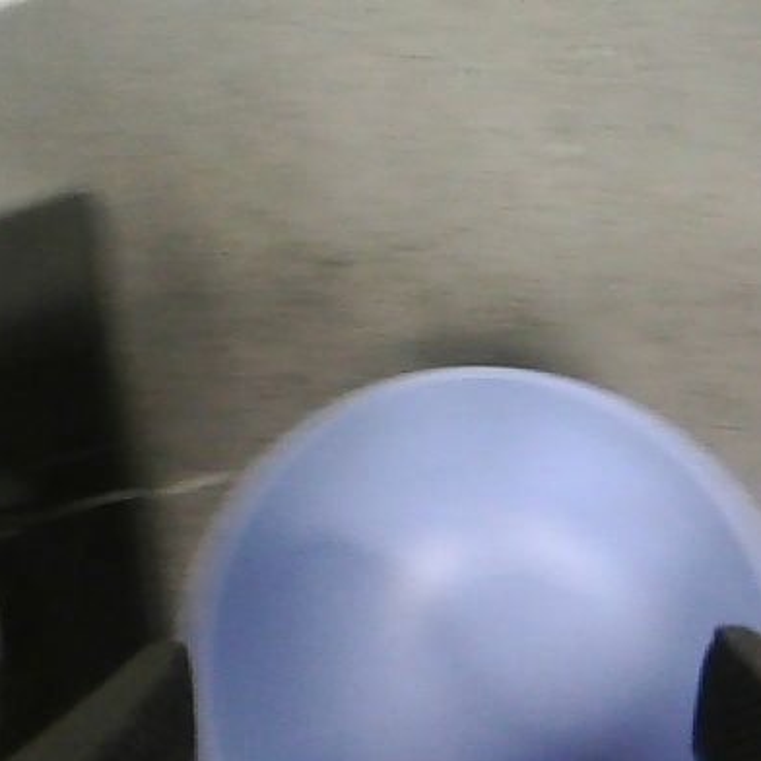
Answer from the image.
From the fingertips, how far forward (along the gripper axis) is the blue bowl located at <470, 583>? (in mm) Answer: 165 millimetres
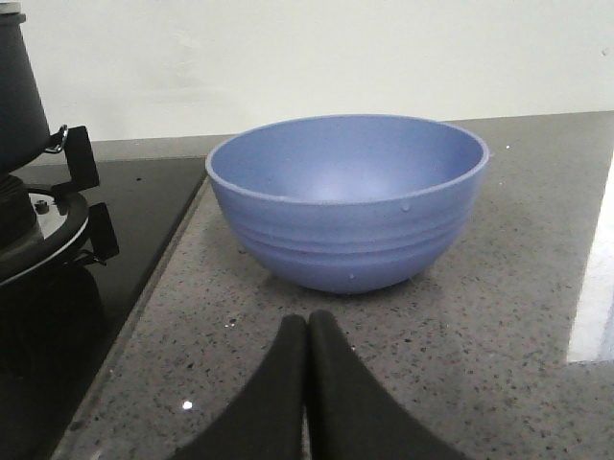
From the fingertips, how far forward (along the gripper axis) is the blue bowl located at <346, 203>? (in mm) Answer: 82 millimetres
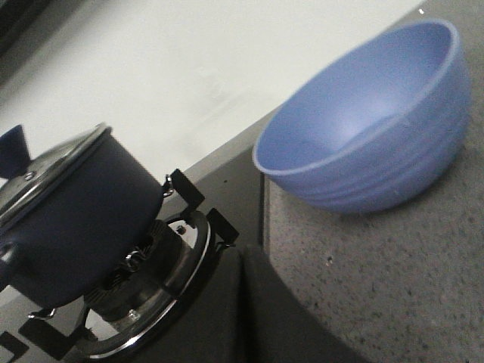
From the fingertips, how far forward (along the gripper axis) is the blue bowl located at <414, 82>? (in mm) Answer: 182 millimetres
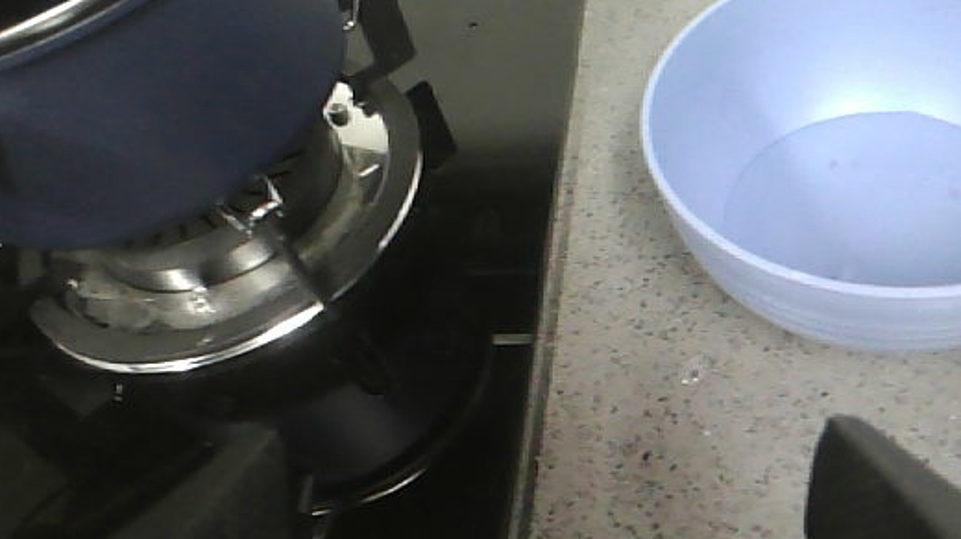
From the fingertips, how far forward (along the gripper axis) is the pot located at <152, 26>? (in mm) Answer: 169 millimetres
